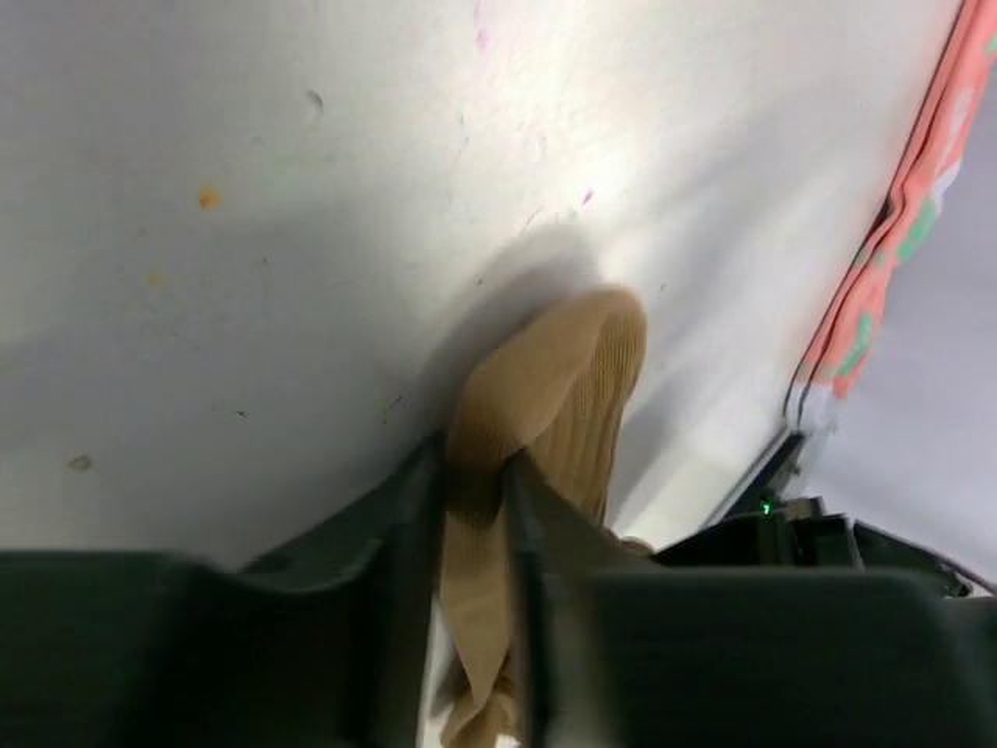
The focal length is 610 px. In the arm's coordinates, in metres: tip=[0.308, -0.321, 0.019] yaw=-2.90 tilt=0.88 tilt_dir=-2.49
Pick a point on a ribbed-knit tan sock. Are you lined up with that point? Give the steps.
Ribbed-knit tan sock: pixel (549, 396)
Where the gripper would land if lowered straight down: (472, 450)
Gap right in the image ≈ 0.018 m
Gap up in the image ≈ 0.011 m
Image right, in the arm's axes = (cos(yaw), sin(yaw)) = (cos(-2.90), sin(-2.90)) = (-0.971, -0.239)
Image up, in the arm's axes = (-sin(yaw), cos(yaw)) = (0.239, -0.971)
Move = gap right × image right + gap up × image up = 0.018 × (-0.971, -0.239) + 0.011 × (0.239, -0.971) = (-0.015, -0.015) m
Target = tip + move = (0.308, -0.321) + (-0.015, -0.015) = (0.293, -0.336) m
Length of the move = √((-0.015)² + (-0.015)²) = 0.021 m
Lined up (within 0.02 m)? 0.021 ≥ 0.02, so no
